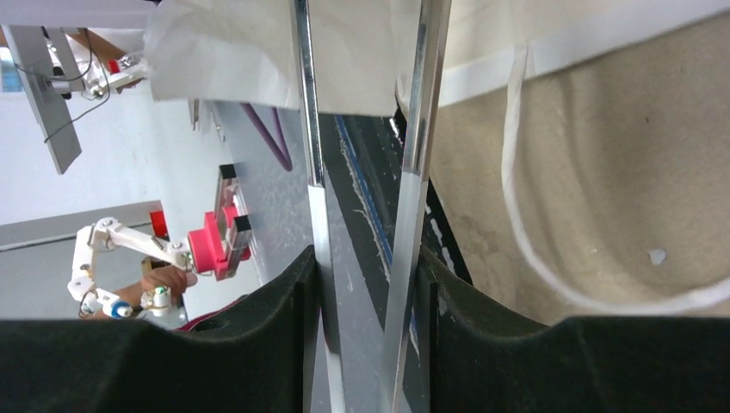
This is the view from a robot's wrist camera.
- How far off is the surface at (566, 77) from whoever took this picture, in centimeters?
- about 14.0 cm
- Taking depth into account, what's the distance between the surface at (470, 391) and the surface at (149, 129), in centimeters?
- about 294.4 cm
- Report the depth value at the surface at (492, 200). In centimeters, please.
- about 18.5 cm
